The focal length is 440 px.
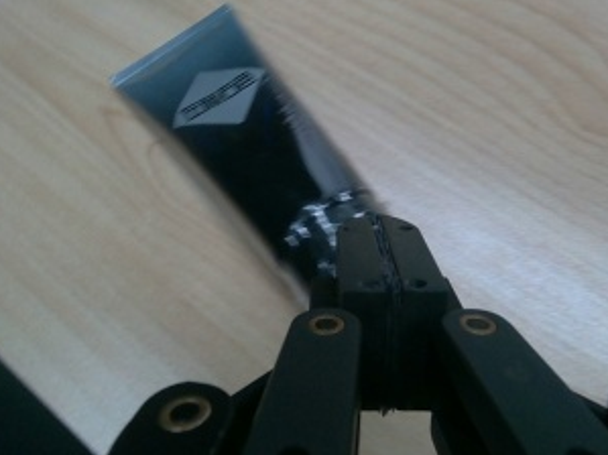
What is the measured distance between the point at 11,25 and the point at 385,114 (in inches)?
7.41

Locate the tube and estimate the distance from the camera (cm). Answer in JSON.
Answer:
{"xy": [242, 137], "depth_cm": 16.1}

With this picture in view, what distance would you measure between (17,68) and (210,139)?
4.74 inches

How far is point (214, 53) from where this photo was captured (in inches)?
7.61

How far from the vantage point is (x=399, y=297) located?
7.8cm

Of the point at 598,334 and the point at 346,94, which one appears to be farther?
the point at 346,94

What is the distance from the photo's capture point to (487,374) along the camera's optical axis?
59mm

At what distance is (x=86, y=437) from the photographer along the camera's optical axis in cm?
16.3

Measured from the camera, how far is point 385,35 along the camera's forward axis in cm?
18.4

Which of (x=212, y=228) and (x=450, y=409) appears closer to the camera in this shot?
(x=450, y=409)

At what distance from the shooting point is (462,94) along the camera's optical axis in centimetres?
17.1

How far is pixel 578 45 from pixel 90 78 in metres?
0.209

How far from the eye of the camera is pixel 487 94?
0.169 meters

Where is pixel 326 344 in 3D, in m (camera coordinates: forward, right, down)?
(0.068, 0.004, 0.018)

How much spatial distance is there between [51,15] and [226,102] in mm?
122

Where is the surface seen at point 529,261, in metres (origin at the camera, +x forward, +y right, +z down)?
(0.150, 0.080, 0.012)

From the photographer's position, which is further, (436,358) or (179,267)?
(179,267)

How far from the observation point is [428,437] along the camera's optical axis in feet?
0.470
